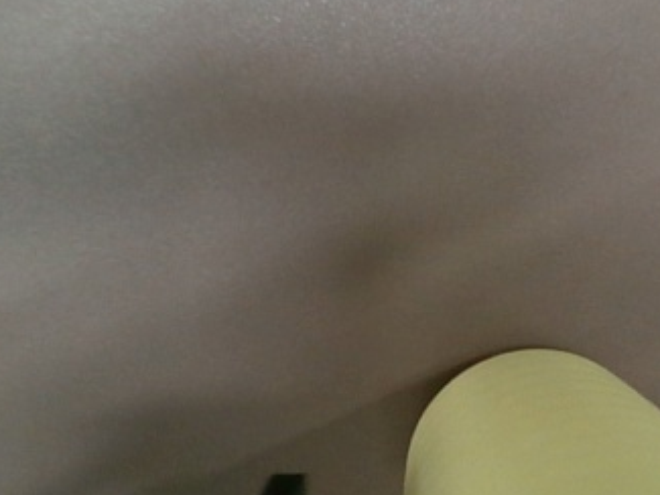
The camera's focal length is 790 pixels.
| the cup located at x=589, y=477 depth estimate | 11.4 centimeters |
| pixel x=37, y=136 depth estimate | 16.6 centimeters |
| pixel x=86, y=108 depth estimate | 16.4 centimeters |
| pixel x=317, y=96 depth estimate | 16.3 centimeters |
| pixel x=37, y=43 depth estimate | 16.1 centimeters |
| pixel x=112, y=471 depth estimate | 18.6 centimeters |
